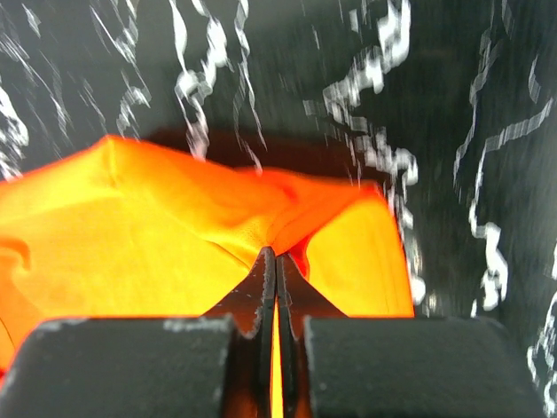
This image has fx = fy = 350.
- For this image, is the camera closer to the spot at pixel 477,82 or not, when compared with the spot at pixel 239,186? Yes or no?
= yes
- Looking at this photo, is the spot at pixel 54,188 or the spot at pixel 198,67 farther from where the picture was taken?
= spot at pixel 54,188
- distance camera the spot at pixel 451,98
In centimetres, please. Number only.
= 18.1
- Which is closer: the spot at pixel 453,62, the spot at pixel 92,120?
= spot at pixel 453,62
- How long would a straight line from the spot at pixel 477,82 to the spot at pixel 451,98 be in centimetres? Number only.
= 1.4
